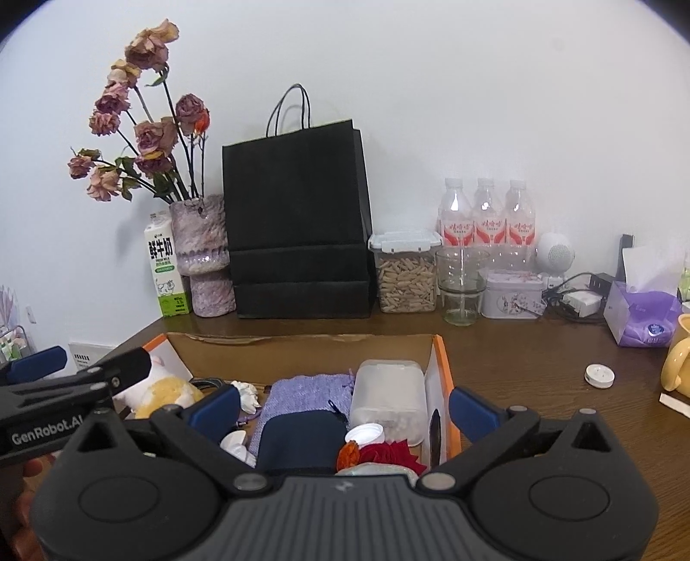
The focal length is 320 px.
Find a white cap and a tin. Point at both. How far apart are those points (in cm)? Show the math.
White cap: at (365, 433), depth ≈ 22.7 cm
Tin: at (513, 296), depth ≈ 46.5 cm
Gap in the image plane ≈ 28.0 cm
Depth gap = 46.5 − 22.7 = 23.8 cm
Total distance = √(gap in the image plane² + depth gap²) = √(28.0² + 23.8²) = 36.7 cm
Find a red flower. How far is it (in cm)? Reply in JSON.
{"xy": [388, 455], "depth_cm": 20.6}
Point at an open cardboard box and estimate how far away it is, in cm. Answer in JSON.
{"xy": [440, 363], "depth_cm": 25.7}
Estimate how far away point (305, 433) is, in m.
0.23
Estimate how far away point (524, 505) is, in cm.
4.4
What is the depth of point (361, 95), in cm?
50.7
